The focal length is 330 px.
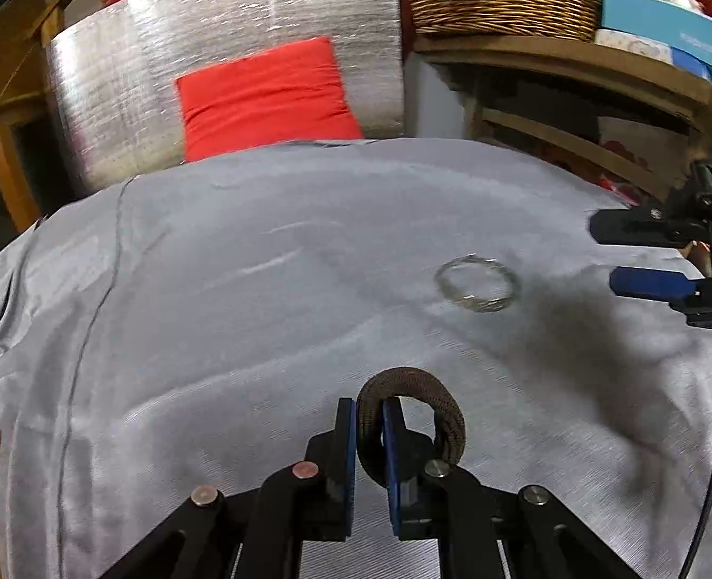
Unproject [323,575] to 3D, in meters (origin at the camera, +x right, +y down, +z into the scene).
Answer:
(-0.016, 0.125, 0.101)

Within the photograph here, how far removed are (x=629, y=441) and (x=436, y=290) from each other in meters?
0.169

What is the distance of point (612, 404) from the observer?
14.0 cm

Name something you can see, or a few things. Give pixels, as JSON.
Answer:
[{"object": "brown woven bangle", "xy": [412, 421]}]

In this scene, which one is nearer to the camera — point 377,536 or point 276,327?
point 377,536

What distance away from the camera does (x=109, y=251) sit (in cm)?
36.2

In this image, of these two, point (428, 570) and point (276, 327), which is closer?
point (428, 570)

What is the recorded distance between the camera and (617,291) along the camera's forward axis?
0.489ft

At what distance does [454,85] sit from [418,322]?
933 millimetres

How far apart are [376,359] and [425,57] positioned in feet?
3.009

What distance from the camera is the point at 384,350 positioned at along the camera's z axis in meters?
0.195

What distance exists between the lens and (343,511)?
63mm

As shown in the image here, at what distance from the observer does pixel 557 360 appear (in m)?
0.172

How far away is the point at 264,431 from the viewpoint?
16.2cm

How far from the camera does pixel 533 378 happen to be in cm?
16.4

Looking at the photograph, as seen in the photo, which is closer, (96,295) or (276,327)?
(276,327)

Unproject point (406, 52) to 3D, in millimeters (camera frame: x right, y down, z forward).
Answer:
(137, -696, 751)

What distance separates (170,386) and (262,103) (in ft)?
2.101
